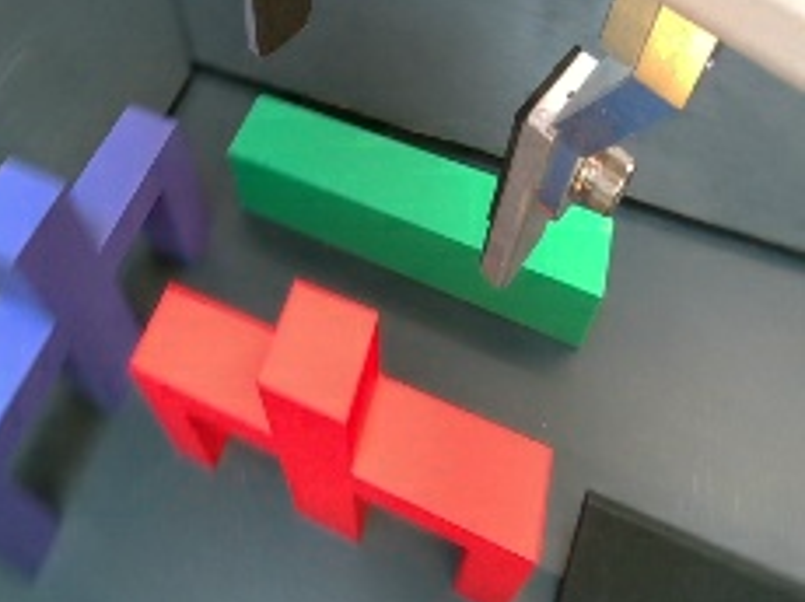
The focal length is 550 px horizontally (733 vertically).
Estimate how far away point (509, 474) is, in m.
0.185
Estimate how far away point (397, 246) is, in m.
0.292
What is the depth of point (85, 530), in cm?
25.0
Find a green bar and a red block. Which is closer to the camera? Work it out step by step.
Green bar: at (407, 211), depth ≈ 27.7 cm
Red block: at (320, 369), depth ≈ 17.0 cm
Compare the depths: 17.0 < 27.7
Closer to the camera: red block
